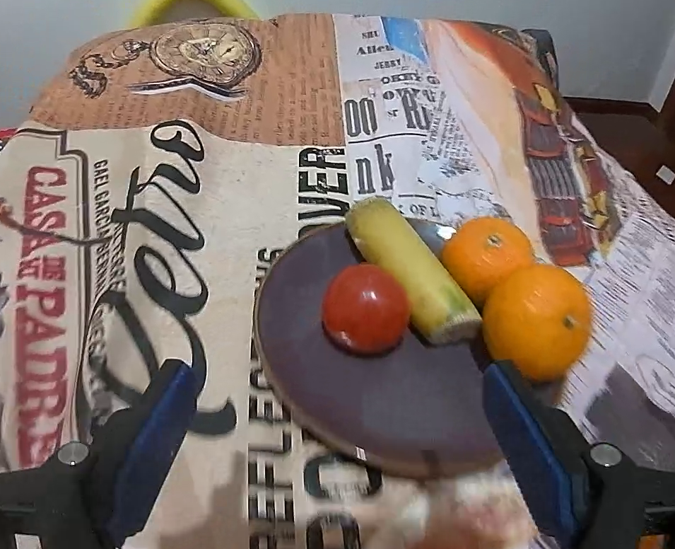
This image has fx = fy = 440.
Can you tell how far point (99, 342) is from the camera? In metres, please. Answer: 0.227
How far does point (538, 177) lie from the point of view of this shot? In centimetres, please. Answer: 36.9
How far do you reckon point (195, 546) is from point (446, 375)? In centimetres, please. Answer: 16.9
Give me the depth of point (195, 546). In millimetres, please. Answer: 176
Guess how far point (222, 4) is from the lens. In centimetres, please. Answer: 99.8
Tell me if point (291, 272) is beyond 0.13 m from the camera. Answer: yes
